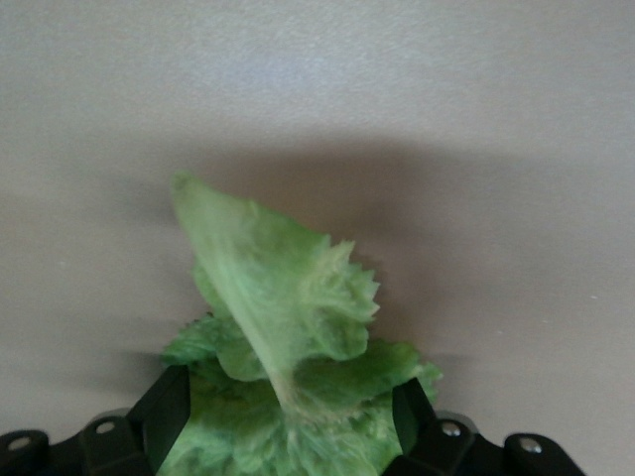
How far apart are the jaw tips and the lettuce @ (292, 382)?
Roughly 54 mm.
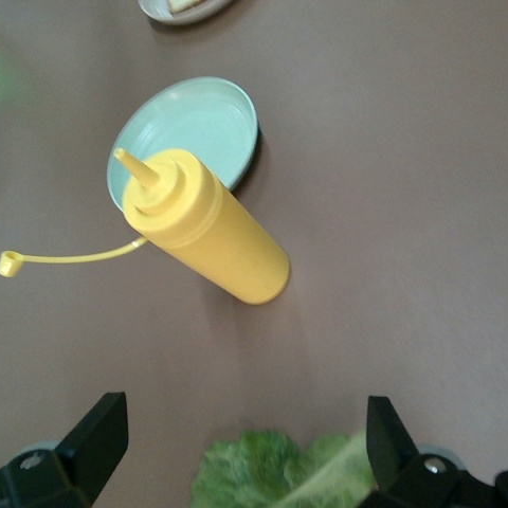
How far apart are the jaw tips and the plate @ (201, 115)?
Roughly 420 mm.
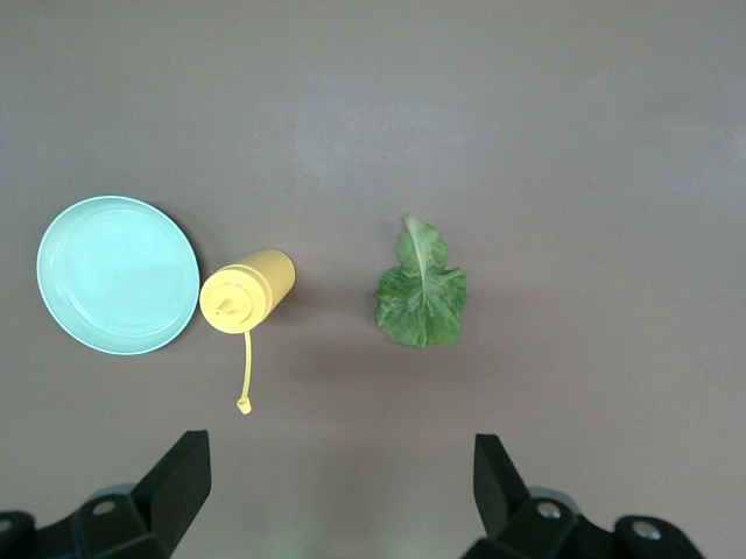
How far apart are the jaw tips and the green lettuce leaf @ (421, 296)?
Roughly 408 mm.
